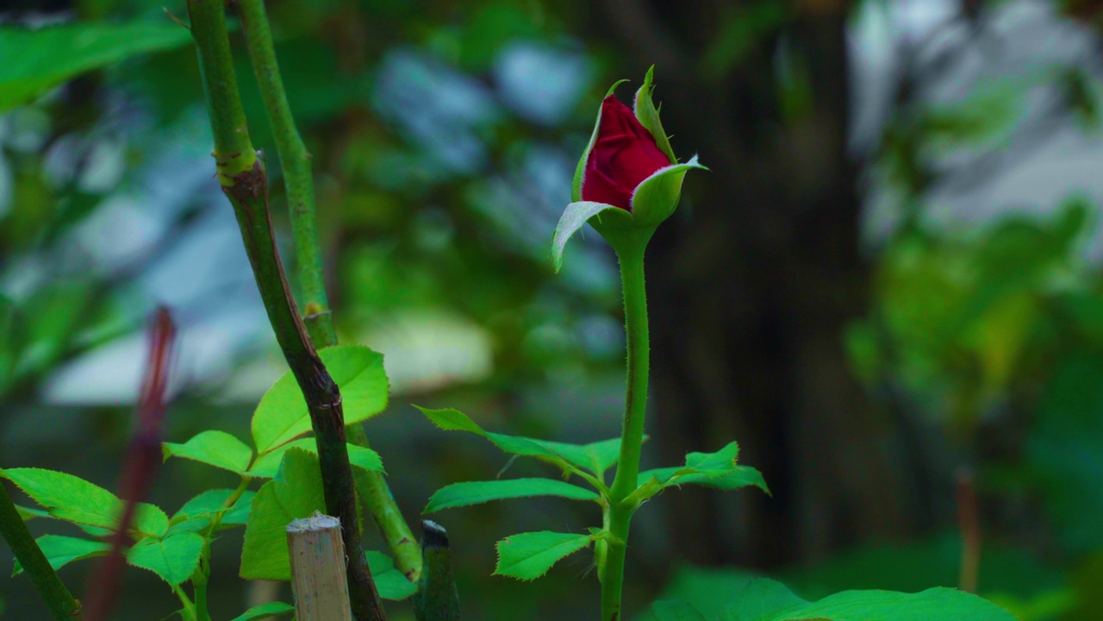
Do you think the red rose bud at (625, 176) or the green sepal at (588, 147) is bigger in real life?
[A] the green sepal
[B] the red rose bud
[B]

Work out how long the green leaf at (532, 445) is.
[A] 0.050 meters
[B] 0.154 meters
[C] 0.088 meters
[A]

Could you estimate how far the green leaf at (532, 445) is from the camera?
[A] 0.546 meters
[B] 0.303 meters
[B]

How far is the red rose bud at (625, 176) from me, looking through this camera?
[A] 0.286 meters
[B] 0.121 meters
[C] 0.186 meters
[A]

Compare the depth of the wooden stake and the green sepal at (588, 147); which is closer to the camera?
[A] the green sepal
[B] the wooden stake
[B]

